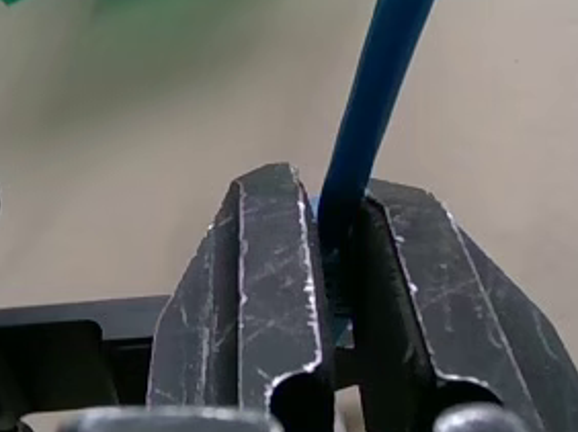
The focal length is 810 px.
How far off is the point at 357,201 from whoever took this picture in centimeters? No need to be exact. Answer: It's roughly 9 centimetres from the lens.
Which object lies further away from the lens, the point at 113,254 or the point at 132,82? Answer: It would be the point at 132,82.
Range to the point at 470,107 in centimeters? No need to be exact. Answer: Maybe 17 centimetres.
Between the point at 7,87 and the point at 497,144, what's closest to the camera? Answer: The point at 497,144, it seems.
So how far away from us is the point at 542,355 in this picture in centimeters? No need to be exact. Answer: Its depth is about 7 centimetres.
